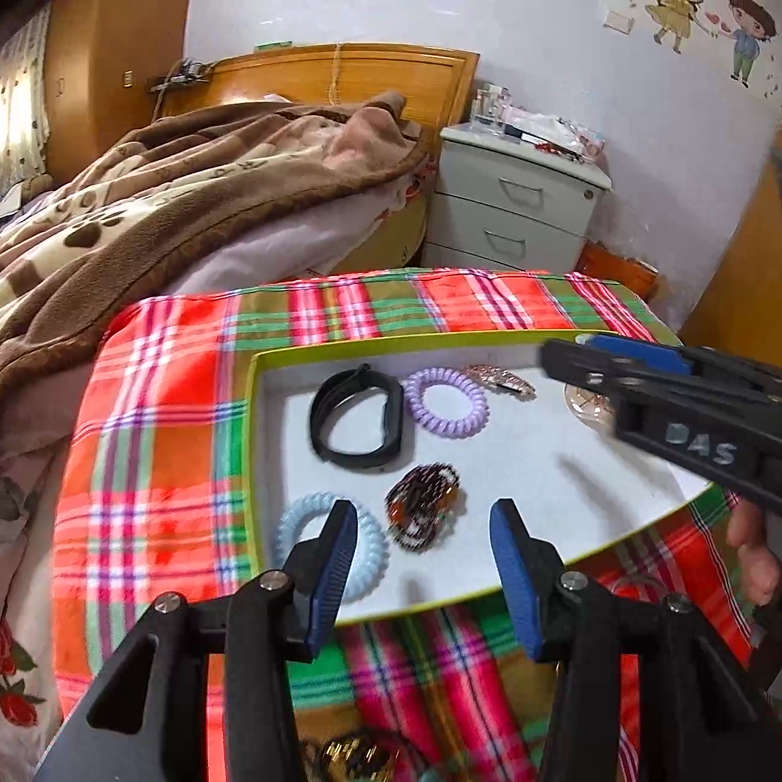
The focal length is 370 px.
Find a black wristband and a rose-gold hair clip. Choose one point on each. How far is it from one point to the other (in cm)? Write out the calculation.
Black wristband: pixel (358, 418), depth ≈ 21.7 cm
Rose-gold hair clip: pixel (503, 382), depth ≈ 25.0 cm
Difference in the image plane ≈ 9.6 cm
Depth difference = 25.0 − 21.7 = 3.3 cm
Total distance = √(difference in the image plane² + depth difference²) = √(9.6² + 3.3²) = 10.2 cm
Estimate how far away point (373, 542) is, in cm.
16.6
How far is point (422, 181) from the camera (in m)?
0.777
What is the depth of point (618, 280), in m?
0.997
